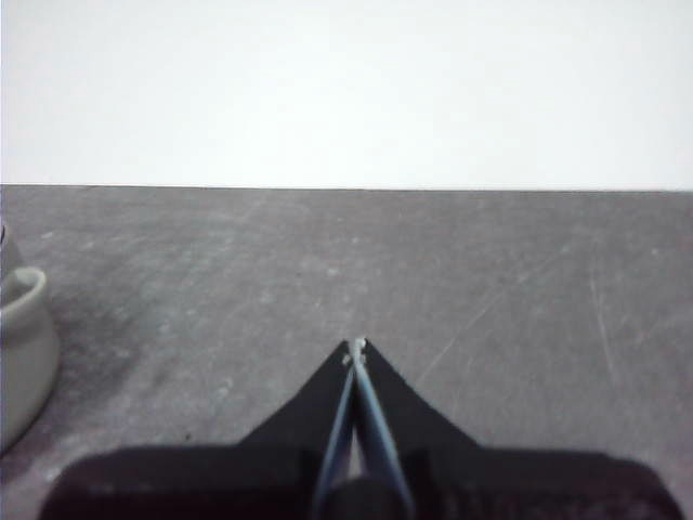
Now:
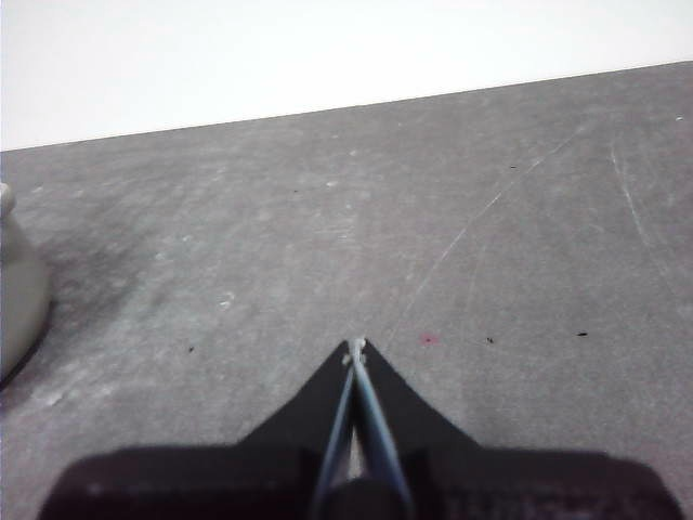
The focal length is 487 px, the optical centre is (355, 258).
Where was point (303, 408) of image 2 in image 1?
on the gripper
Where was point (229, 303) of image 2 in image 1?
[227, 391]
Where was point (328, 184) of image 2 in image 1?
[329, 272]
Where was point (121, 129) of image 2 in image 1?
[134, 180]
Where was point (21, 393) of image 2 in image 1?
[21, 464]
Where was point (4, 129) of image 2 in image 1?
[19, 164]
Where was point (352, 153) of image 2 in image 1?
[354, 240]
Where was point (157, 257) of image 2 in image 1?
[161, 329]
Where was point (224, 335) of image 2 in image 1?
[221, 426]
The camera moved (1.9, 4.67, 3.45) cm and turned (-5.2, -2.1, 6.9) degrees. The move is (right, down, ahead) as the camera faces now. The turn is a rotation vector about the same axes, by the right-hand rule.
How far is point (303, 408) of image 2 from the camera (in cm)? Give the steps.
In image 1: it moves with the camera, so can't triangulate
Depth ≈ 9.0 cm
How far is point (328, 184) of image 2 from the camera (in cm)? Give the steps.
In image 1: (329, 272)
Lens distortion: small
Without the rotation = (329, 272) rotated by (5.2, 2.1, -6.9) degrees = (346, 230)
Parallax in y = 230 - 184 = 46 px
Pixels from centre = 230 - 258 = -28 px
Depth = (focal length * move down - pixels from centre * move ahead) / parallax = (487 * 4.67 - (-28) * 3.45) / 46 = (2274.29 - (-96.6)) / 46 = 2370.89 / 46 = 51.5 cm
